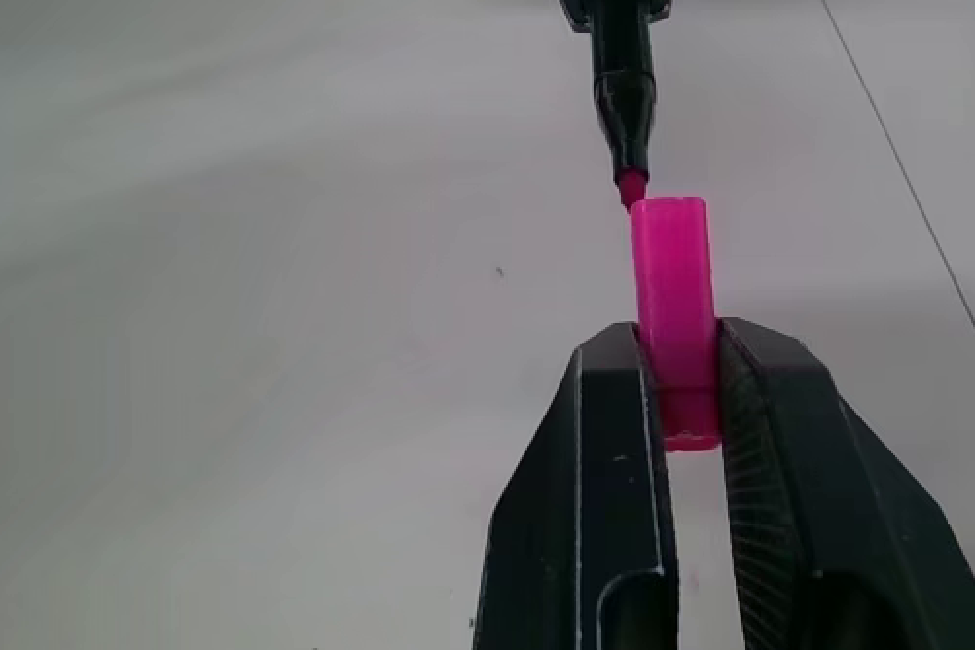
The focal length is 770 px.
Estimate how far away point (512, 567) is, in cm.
6.2
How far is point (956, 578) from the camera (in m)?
0.061
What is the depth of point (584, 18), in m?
0.135
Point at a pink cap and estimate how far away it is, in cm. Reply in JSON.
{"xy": [666, 226], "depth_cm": 10.1}
